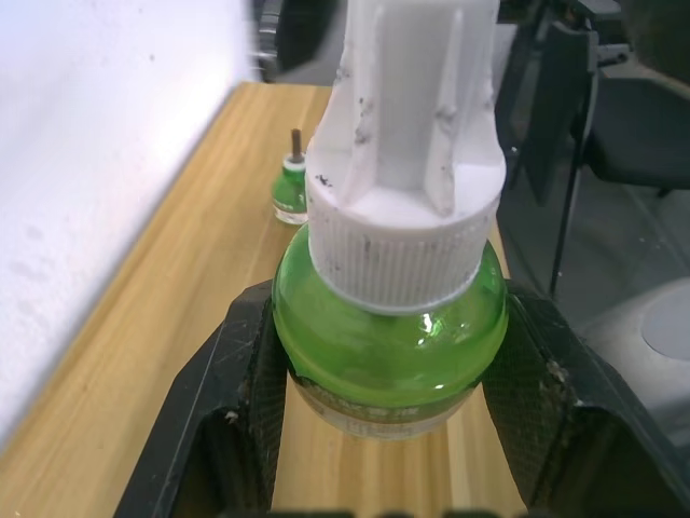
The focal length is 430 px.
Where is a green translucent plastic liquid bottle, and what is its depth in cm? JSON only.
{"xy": [384, 377], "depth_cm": 6.4}
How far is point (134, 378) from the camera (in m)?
0.260
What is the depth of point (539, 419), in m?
0.065
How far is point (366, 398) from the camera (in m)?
0.066
